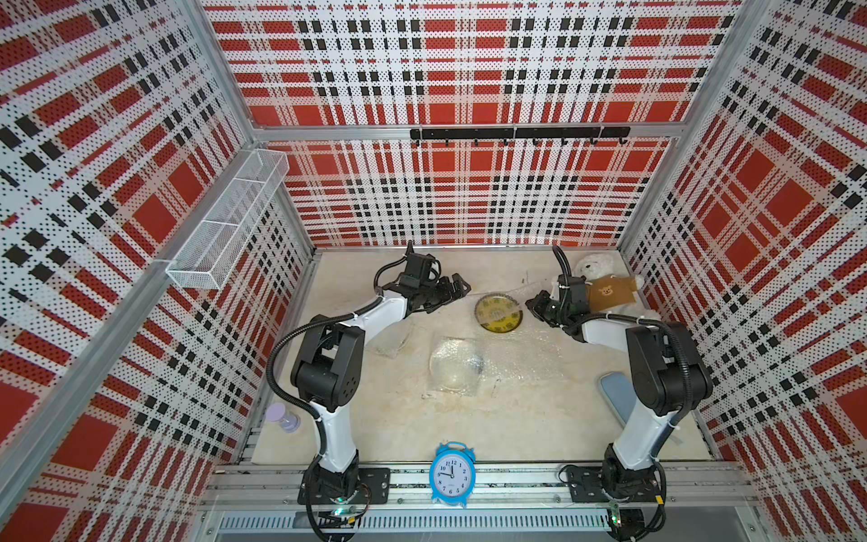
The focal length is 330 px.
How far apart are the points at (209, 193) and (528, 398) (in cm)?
92.6
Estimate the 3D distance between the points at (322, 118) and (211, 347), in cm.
64.5
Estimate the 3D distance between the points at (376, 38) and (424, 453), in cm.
98.1
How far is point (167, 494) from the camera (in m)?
0.650
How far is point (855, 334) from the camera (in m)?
0.550
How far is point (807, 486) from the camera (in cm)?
62.9
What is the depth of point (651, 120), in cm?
91.2
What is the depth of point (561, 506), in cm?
72.7
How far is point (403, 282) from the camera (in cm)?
77.4
